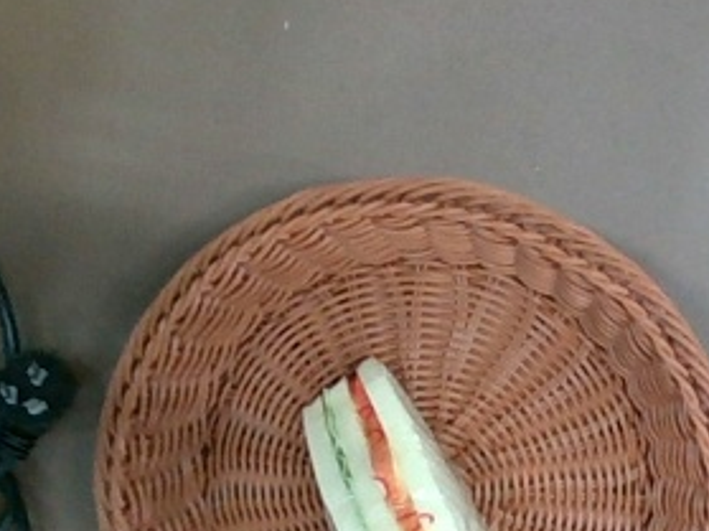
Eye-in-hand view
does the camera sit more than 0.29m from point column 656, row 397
Yes.
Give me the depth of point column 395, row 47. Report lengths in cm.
About 47.1cm from the camera.
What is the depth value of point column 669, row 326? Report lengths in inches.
The camera is 15.7in from point column 669, row 326.
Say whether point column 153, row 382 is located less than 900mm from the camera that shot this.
Yes.
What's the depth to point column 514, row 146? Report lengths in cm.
Approximately 46.3cm.
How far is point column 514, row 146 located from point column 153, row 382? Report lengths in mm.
roughly 197mm
